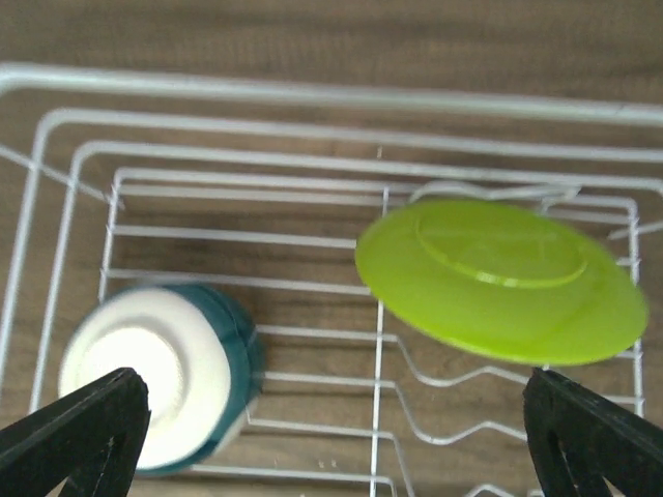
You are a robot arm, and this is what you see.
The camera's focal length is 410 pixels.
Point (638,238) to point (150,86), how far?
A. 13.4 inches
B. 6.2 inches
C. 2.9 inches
A
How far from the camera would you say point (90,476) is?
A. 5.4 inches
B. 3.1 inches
B
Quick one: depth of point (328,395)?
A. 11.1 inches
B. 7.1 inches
A
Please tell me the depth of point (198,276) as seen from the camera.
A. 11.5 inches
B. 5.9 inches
A
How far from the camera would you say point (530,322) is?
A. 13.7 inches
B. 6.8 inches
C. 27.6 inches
B
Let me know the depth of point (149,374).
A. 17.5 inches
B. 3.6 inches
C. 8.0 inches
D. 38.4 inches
C
